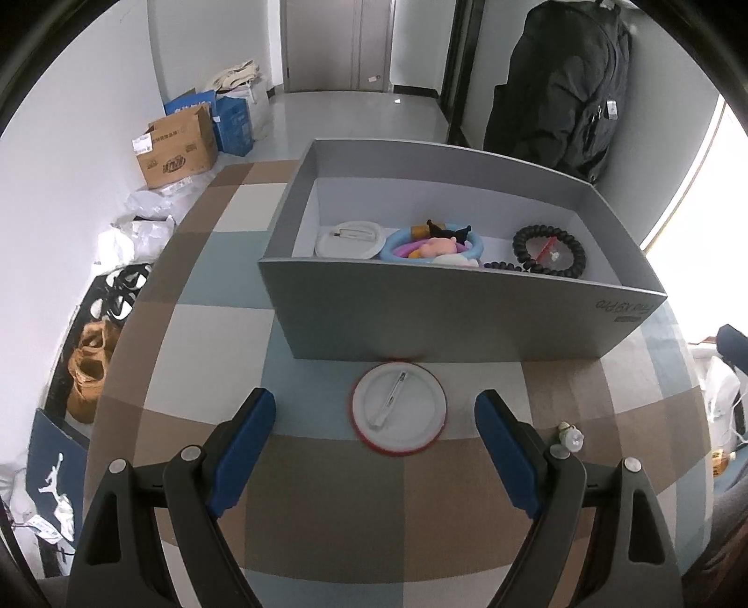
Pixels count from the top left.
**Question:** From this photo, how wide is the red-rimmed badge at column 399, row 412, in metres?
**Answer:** 0.041 metres

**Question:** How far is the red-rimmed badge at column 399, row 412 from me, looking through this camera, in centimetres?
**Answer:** 11.5 centimetres

